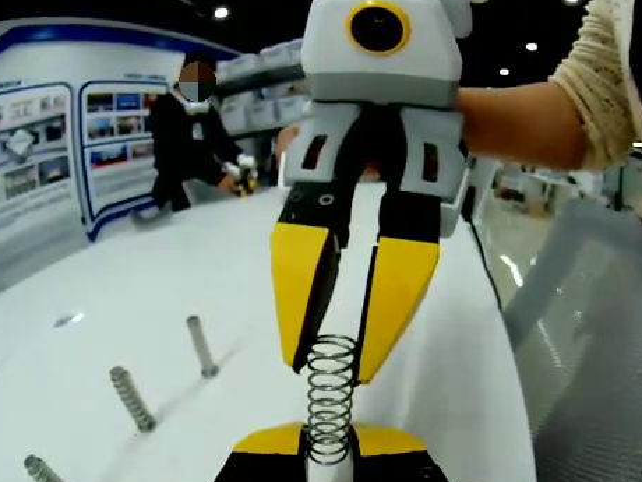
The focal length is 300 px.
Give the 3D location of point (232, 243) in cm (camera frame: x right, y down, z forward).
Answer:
(-19.8, 0.3, 64.4)

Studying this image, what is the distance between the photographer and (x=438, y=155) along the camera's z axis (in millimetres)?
115

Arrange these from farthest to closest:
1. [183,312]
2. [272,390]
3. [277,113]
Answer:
[277,113]
[183,312]
[272,390]

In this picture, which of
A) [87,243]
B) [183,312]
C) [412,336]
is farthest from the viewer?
[87,243]

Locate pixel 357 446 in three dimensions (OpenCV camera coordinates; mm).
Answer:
(12, 64, 76)

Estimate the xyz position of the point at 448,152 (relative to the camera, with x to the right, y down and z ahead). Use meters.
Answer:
(0.054, -0.039, 0.116)

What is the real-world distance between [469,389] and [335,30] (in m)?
0.253

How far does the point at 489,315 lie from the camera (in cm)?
29.5

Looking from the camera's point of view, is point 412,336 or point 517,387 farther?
point 412,336

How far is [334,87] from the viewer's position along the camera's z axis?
13.5cm

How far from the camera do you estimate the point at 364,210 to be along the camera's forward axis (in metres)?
0.911

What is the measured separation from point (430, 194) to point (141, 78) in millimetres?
2888

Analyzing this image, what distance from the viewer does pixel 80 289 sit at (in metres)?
0.447

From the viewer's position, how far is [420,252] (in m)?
0.089

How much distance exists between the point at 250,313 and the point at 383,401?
0.647ft

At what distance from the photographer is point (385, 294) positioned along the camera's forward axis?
0.086 metres

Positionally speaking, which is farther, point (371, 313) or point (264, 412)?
point (264, 412)

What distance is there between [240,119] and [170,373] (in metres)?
2.745

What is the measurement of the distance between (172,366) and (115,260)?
1.755 ft

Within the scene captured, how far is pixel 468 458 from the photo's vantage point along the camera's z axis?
13.3cm

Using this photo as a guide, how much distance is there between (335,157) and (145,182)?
2650mm

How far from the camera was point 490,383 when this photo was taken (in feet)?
0.637

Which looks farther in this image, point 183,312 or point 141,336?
point 183,312
